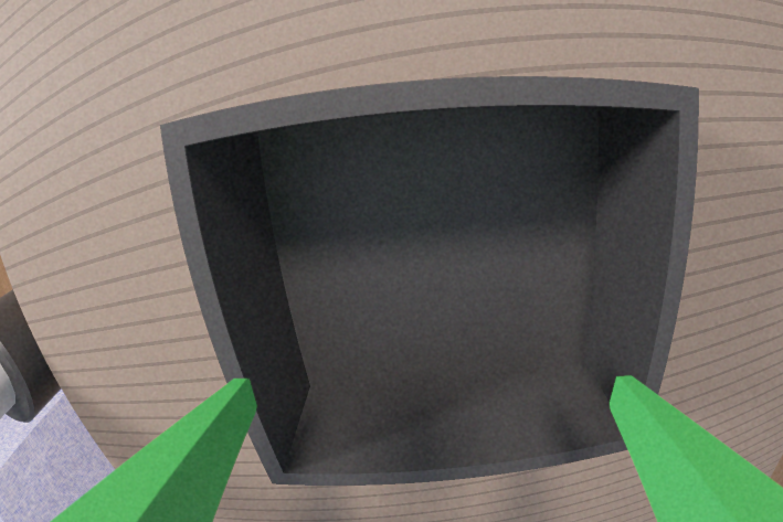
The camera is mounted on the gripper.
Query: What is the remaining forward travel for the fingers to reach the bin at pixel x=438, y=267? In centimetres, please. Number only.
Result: 7.6
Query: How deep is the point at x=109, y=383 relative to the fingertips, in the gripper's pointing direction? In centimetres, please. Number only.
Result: 7.2
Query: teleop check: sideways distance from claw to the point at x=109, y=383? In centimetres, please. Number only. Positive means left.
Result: 19.9
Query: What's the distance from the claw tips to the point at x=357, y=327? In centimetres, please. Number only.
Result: 8.5
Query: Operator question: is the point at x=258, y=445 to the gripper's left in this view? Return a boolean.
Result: true
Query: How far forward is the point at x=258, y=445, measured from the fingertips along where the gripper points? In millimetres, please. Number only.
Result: 18
